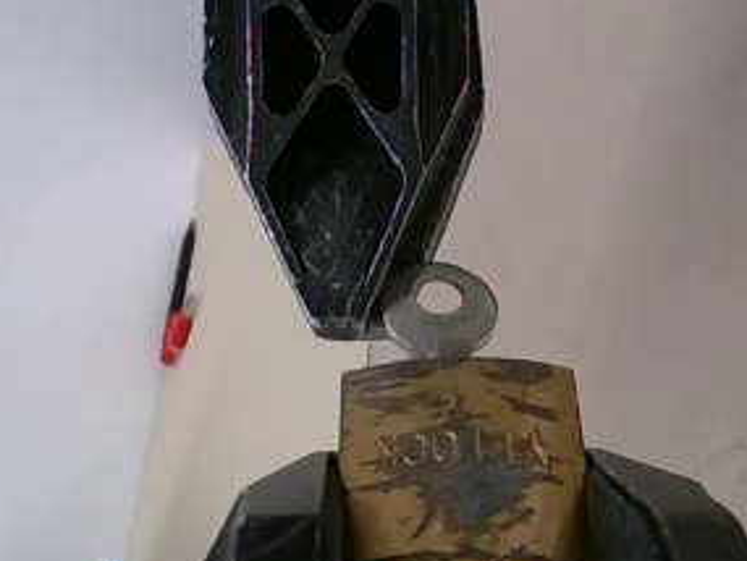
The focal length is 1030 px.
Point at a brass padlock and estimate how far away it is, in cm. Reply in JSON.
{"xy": [459, 486], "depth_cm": 9.1}
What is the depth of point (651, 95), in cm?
26.3
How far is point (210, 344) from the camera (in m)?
0.686
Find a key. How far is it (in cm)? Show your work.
Pixel: (446, 315)
Endpoints: (383, 310), (496, 310)
Size in pixels = 496 - 383 = 113 px
Real size: about 1.2 cm
Distance from the camera = focal length * real size / size in pixels = 1030 * 1.2 / 113 = 10.9 cm
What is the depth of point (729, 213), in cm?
21.9
